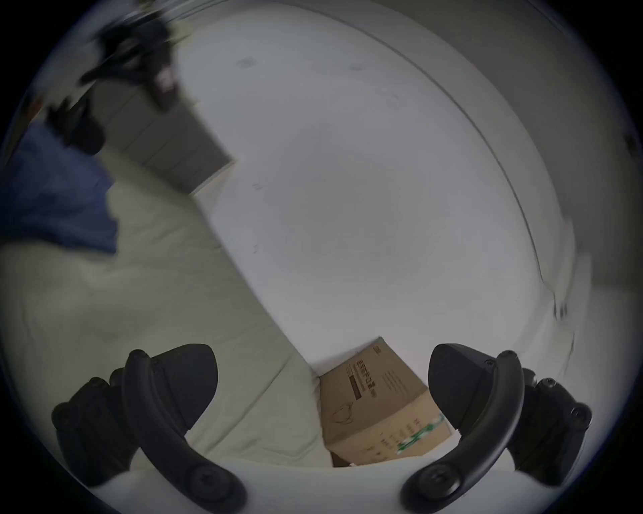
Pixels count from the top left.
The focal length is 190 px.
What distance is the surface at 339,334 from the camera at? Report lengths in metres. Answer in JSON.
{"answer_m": 1.155}
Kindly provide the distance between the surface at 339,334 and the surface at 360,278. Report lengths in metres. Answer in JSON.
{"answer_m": 0.389}
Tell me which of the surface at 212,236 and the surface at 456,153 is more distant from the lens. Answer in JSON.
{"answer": "surface at 456,153"}
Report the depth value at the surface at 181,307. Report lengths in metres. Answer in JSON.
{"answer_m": 0.435}
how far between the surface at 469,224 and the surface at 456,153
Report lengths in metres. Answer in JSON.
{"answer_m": 0.688}
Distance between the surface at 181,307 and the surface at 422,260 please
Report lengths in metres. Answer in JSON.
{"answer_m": 1.360}
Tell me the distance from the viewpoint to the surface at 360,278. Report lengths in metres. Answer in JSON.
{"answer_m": 1.173}
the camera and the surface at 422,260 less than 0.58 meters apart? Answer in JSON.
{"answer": false}
